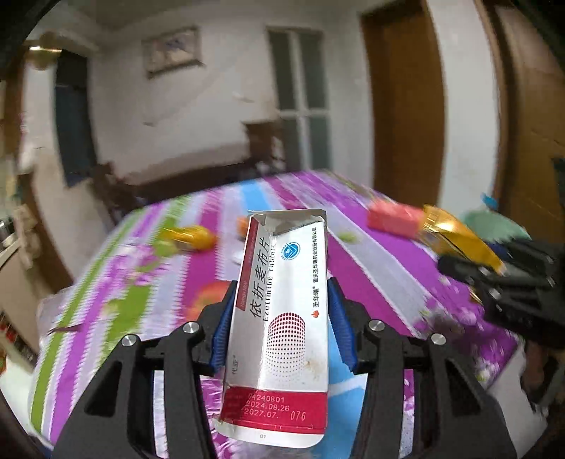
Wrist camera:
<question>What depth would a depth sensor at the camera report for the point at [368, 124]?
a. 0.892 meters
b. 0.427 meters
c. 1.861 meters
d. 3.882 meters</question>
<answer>c</answer>
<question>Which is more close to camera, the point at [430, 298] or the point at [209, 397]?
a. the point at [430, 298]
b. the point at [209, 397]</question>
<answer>b</answer>
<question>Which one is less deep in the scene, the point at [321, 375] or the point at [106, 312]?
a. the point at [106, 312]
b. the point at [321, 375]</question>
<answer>b</answer>
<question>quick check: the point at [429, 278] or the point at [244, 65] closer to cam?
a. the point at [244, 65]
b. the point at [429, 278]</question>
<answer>b</answer>
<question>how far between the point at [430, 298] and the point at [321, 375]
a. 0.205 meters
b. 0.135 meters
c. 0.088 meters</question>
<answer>a</answer>
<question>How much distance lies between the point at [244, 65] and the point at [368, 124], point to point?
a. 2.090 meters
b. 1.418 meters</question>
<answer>b</answer>
